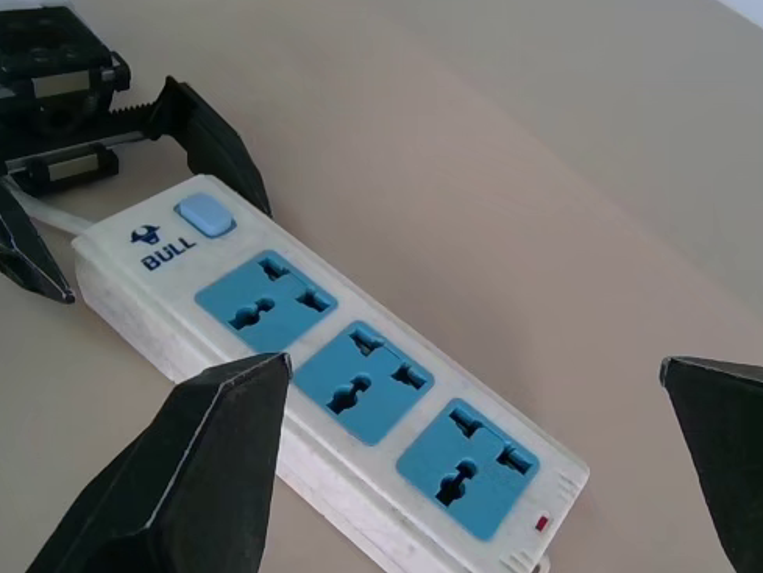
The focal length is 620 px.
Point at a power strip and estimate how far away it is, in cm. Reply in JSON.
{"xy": [425, 467], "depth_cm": 18.5}
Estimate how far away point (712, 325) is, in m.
0.311
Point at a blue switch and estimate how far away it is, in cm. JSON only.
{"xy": [203, 209], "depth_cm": 21.8}
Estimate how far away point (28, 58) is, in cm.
20.9
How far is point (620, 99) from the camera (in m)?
0.428
